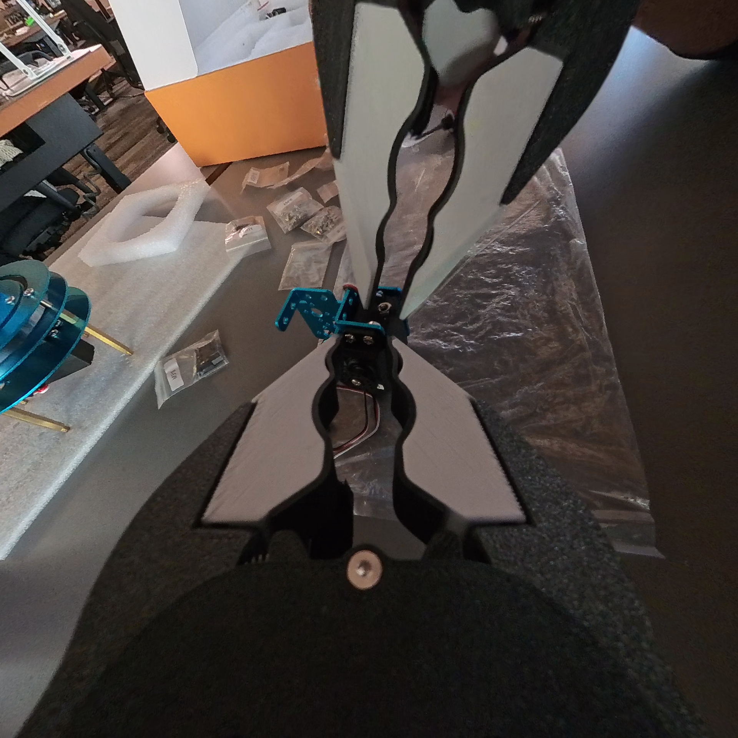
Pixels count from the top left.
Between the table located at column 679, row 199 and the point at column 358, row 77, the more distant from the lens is the table located at column 679, row 199.
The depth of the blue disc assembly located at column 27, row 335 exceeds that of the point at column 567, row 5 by 11.0 cm.
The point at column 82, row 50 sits 83.5 cm from the camera.
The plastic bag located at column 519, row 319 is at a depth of 19.1 cm.
